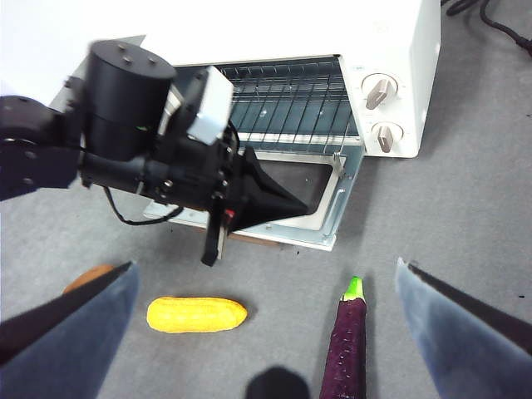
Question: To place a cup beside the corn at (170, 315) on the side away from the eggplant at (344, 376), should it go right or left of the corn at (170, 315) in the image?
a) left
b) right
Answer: a

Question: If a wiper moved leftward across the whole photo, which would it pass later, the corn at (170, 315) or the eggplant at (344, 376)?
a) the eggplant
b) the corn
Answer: b

